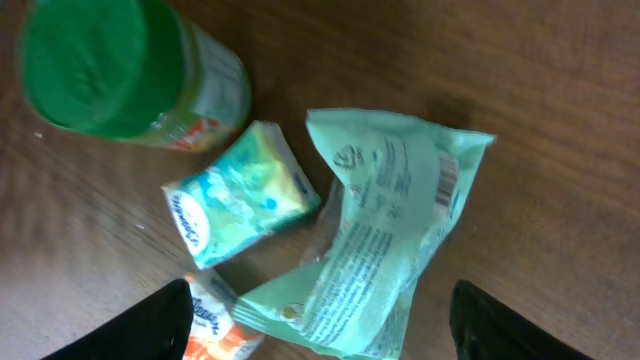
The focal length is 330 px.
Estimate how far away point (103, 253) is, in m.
0.23
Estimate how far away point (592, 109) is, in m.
0.14
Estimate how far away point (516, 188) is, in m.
0.15
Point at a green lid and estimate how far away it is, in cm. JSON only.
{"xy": [103, 58], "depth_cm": 12.3}
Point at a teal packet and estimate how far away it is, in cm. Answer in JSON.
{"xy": [238, 200], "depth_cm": 16.2}
